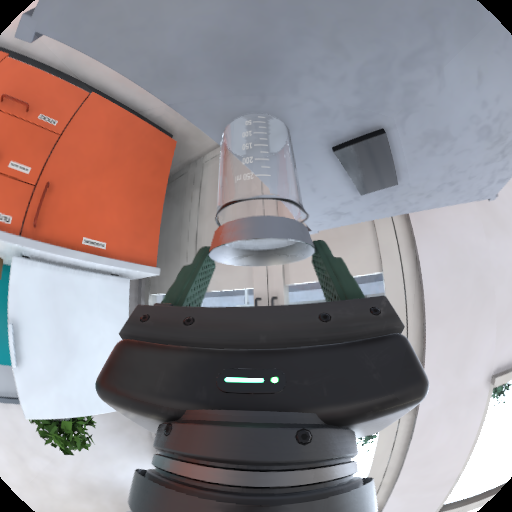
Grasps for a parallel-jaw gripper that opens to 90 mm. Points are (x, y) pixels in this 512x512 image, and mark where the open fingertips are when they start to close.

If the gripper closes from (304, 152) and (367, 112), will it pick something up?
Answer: No

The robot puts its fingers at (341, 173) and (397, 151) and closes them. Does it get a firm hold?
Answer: Yes

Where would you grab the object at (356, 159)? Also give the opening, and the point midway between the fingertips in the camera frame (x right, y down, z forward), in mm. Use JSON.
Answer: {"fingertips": [[341, 176], [400, 157]], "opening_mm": 85, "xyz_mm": [147, -115, 215]}

